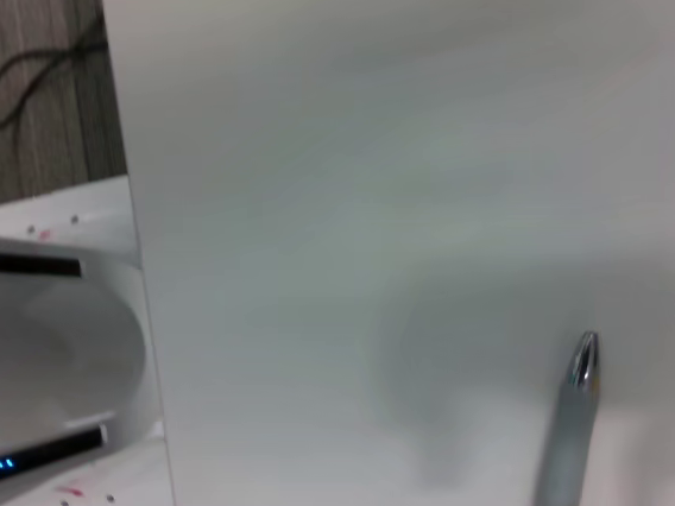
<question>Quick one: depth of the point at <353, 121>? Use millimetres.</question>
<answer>238 mm.</answer>
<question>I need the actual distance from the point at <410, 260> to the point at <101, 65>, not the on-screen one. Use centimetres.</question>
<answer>104.4 cm.</answer>
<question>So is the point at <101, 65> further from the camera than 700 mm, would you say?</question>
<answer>Yes.</answer>
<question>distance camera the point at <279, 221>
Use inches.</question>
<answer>9.5 in.</answer>
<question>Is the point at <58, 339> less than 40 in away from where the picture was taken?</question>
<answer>Yes.</answer>
